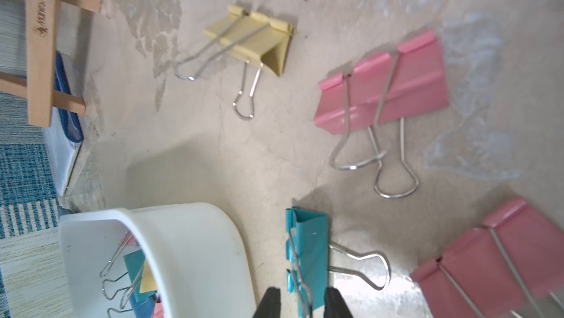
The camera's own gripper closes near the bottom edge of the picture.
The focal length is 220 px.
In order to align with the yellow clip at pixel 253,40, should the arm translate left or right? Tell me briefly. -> Left for the yellow clip at pixel 253,40.
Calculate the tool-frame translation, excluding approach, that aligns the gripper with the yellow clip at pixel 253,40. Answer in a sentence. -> It's 1.1 inches left and 3.7 inches up in the gripper's frame.
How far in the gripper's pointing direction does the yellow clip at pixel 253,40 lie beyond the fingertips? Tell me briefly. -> Roughly 3.0 inches ahead of the tips.
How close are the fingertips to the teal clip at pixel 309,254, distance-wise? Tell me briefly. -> About 1.0 inches straight-line.
